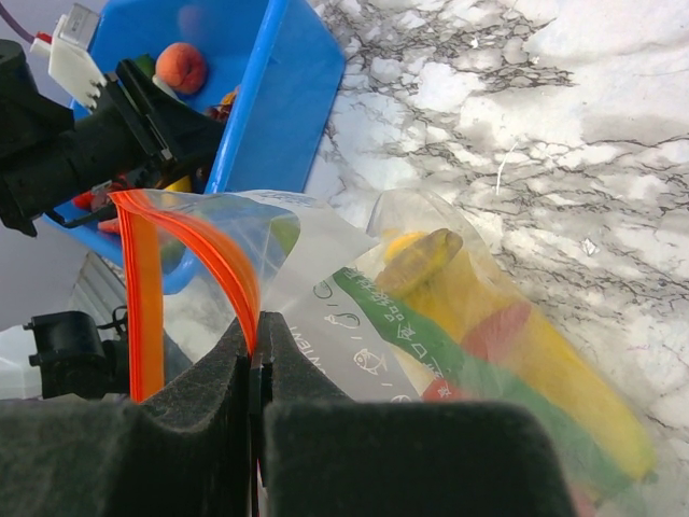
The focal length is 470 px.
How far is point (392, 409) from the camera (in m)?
0.034
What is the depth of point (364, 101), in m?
0.444
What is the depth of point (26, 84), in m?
0.311
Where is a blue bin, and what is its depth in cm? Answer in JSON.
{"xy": [263, 40], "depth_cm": 36.0}
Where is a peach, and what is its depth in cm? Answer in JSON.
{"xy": [181, 69], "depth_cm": 59.8}
